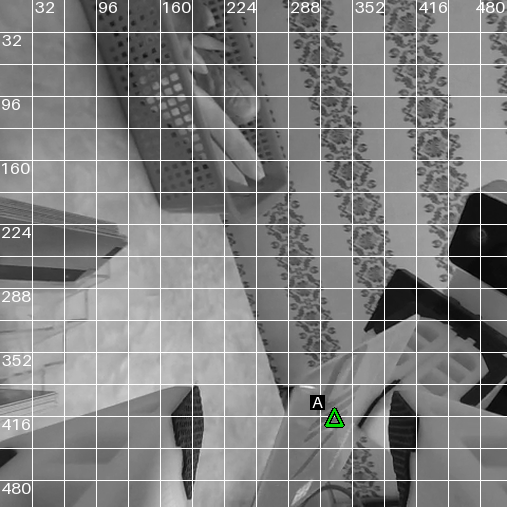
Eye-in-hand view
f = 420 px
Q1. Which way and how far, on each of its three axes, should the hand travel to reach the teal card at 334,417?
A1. right: 1.2 cm, then down: 2.9 cm, then forward: 2.4 cm

